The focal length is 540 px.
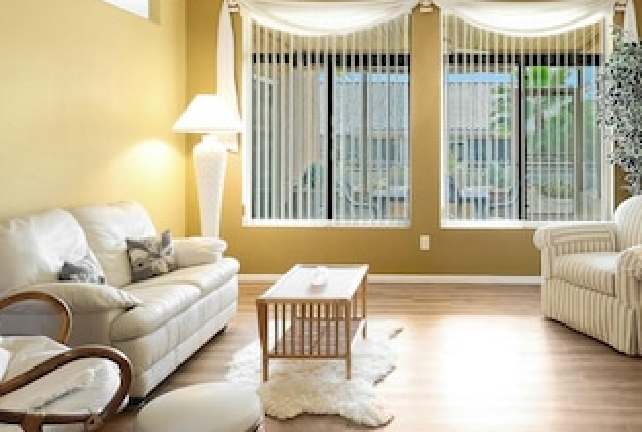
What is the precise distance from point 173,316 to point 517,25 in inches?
143

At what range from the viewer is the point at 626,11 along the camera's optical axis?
4263 millimetres

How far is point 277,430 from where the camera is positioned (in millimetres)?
2591

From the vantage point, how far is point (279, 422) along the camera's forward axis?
8.72 ft

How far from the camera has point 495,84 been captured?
15.6 ft

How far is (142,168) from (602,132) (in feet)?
13.1

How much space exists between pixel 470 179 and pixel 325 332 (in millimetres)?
2304

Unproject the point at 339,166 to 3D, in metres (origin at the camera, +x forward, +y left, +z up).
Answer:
(5.15, -0.21, 0.48)

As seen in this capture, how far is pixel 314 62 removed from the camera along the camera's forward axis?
16.7 feet

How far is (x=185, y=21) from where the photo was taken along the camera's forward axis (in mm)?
5188

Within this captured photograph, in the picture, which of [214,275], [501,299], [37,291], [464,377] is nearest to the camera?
[37,291]

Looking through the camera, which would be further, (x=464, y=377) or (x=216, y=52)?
(x=216, y=52)

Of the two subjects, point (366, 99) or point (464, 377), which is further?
point (366, 99)

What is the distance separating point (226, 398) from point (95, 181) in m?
2.27

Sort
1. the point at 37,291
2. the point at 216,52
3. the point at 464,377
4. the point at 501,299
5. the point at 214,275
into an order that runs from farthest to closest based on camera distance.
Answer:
the point at 216,52 > the point at 501,299 > the point at 214,275 > the point at 464,377 > the point at 37,291

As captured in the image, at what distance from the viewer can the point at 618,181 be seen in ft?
14.9

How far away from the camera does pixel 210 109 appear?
4.42 metres

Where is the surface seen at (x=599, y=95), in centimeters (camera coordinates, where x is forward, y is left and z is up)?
(417, -238, 102)

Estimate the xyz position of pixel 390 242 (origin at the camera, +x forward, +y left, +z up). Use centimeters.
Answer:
(505, -69, -23)

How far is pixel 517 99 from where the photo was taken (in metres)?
4.73

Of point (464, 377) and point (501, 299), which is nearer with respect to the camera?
point (464, 377)

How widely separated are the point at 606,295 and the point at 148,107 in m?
3.73

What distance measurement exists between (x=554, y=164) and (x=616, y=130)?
0.85m
